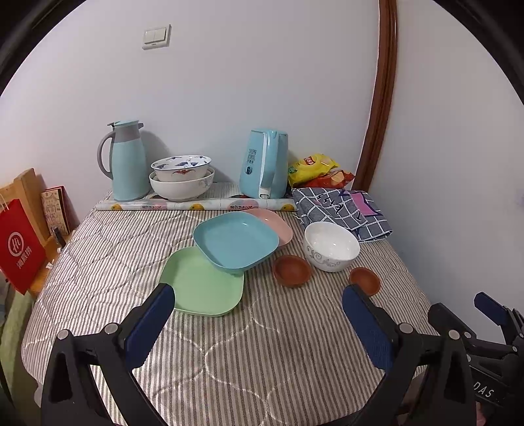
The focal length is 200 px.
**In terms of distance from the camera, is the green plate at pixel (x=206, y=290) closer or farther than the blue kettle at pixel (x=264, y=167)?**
closer

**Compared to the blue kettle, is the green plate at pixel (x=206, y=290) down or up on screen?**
down

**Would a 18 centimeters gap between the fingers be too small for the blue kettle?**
nope

